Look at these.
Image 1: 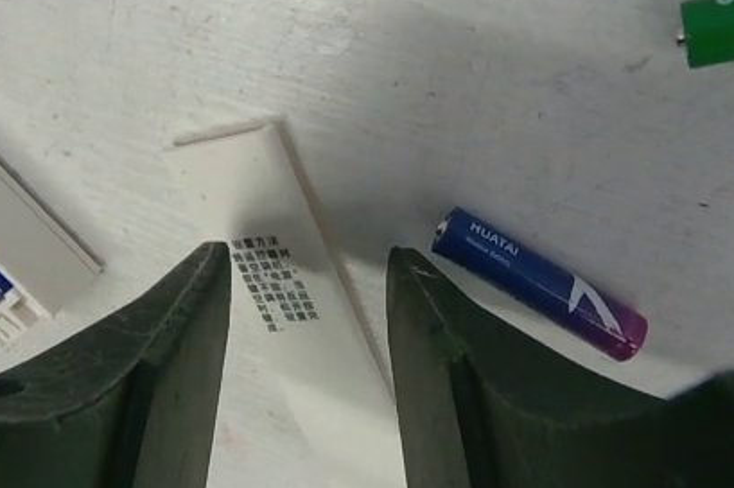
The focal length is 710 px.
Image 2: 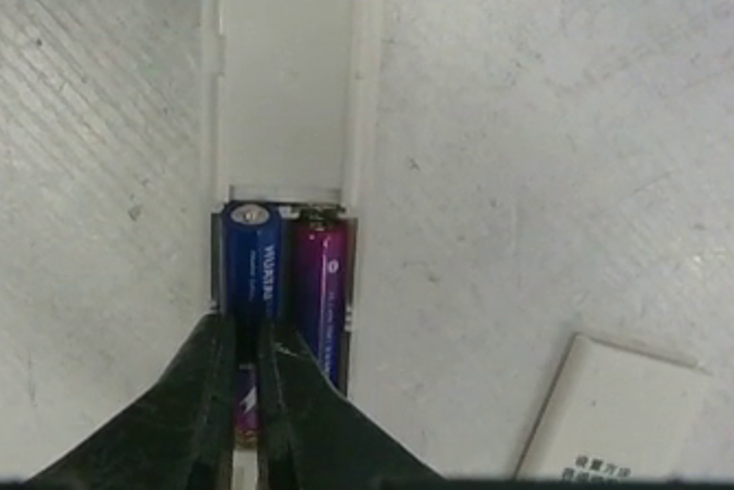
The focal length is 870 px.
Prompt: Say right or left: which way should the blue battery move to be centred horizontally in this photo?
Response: Right

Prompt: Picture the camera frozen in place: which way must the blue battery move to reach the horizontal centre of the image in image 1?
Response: Left

